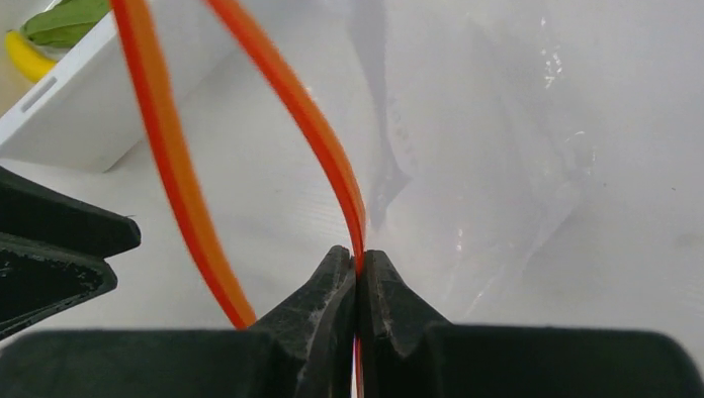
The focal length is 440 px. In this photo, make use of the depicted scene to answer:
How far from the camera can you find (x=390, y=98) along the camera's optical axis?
428mm

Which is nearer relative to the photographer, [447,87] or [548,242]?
[548,242]

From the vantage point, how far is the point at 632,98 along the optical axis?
36.7 centimetres

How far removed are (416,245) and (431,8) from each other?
0.782 feet

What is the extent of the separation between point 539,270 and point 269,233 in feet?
0.823

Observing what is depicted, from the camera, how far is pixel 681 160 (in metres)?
0.347

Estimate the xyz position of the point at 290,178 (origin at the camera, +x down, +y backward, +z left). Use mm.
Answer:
(-21, -439, 61)

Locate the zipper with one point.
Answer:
[320, 154]

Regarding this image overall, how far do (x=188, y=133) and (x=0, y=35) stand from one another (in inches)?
11.78

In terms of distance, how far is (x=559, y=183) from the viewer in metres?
0.369

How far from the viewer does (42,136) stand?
391 millimetres

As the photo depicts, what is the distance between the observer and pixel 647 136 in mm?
357

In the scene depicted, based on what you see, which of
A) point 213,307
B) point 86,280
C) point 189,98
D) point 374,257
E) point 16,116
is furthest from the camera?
point 189,98

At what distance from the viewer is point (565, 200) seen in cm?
36.5

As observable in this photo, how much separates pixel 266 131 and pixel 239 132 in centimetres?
3.2

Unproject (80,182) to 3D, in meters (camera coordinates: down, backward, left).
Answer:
(-0.019, -0.508, 0.312)

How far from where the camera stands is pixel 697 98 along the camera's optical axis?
1.157 ft

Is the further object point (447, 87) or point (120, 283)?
point (120, 283)
